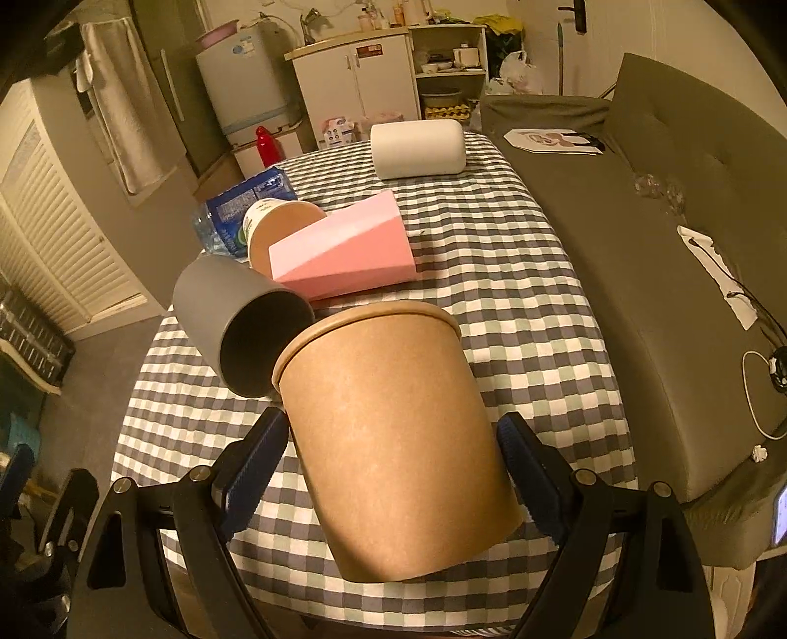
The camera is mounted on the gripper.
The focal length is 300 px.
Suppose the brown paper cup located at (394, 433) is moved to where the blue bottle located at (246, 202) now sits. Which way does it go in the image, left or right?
left
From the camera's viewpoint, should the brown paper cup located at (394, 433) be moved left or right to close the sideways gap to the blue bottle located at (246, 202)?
left
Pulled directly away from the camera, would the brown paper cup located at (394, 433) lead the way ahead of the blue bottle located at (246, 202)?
no
